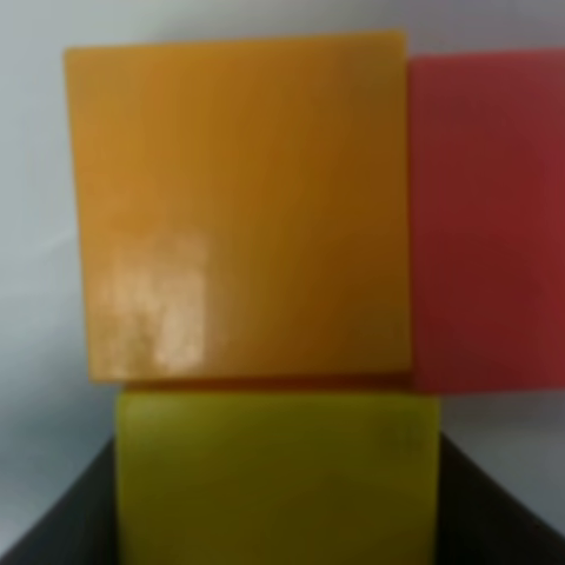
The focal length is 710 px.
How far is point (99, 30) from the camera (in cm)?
11.8
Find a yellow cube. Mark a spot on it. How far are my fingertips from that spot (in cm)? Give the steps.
Where the fingertips would meet: at (264, 469), depth ≈ 12.0 cm
Yellow cube: at (277, 477), depth ≈ 9.6 cm
Forward = object depth - fingertip depth = 9.6 - 12.0 = -2.4 cm
Right of the fingertips ≈ 0.1 cm
Down from the fingertips ≈ -0.5 cm
Total distance = sqrt(forward^2 + right^2 + down^2) = sqrt((-2.4)^2 + 0.1^2 + (-0.5)^2) = 2.5 cm
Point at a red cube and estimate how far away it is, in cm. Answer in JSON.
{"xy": [512, 217], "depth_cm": 8.9}
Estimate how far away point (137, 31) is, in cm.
11.8
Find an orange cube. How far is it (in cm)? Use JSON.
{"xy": [239, 206], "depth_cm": 8.9}
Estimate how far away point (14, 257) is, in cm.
12.3
